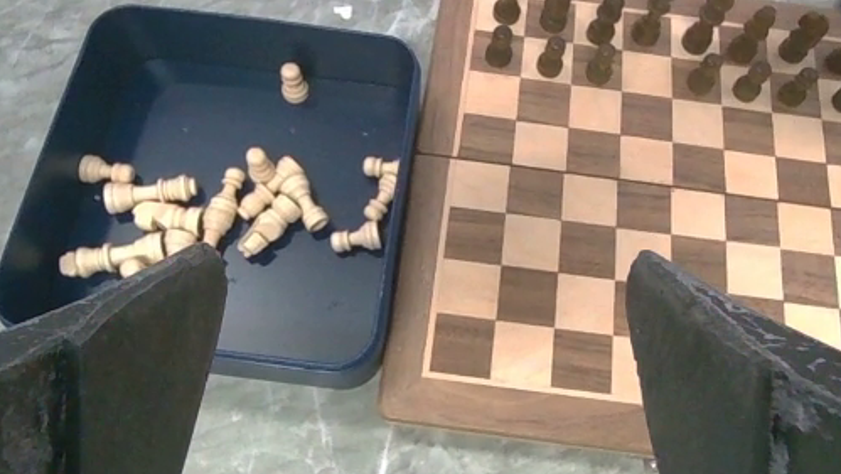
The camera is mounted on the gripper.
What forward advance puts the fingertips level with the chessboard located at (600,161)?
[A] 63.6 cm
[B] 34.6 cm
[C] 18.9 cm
[C]

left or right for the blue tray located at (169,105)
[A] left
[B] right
[A]

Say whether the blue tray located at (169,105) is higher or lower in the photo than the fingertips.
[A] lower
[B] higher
[B]

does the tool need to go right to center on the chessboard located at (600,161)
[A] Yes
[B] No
[A]

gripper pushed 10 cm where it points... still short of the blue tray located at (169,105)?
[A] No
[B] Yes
[B]

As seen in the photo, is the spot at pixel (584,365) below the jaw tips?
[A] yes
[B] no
[A]

